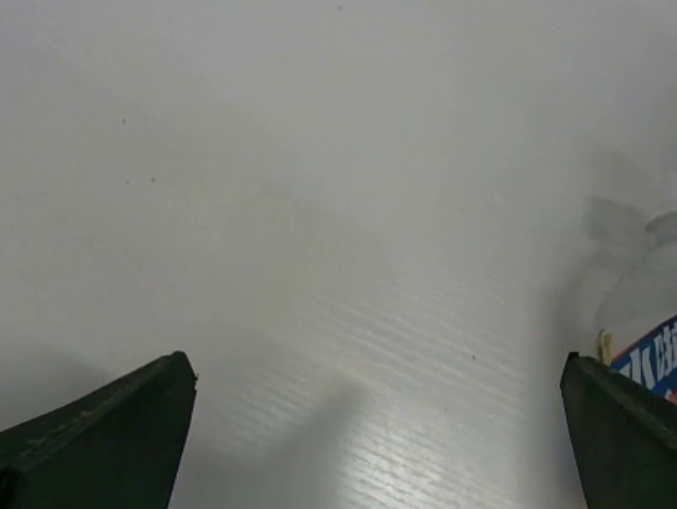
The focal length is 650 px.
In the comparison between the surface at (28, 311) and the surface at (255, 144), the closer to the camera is the surface at (28, 311).
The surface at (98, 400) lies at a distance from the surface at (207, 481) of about 87mm.
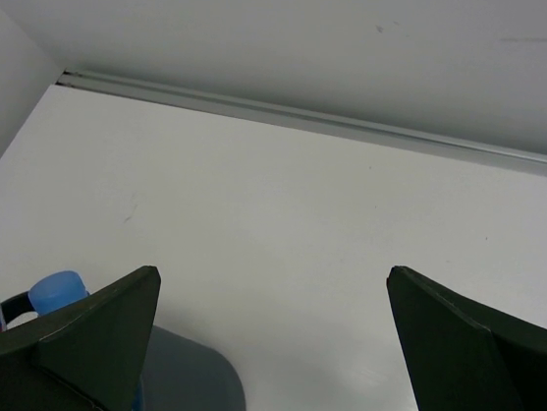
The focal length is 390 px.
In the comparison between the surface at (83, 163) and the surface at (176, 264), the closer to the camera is the surface at (176, 264).
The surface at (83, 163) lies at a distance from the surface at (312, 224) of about 433mm.
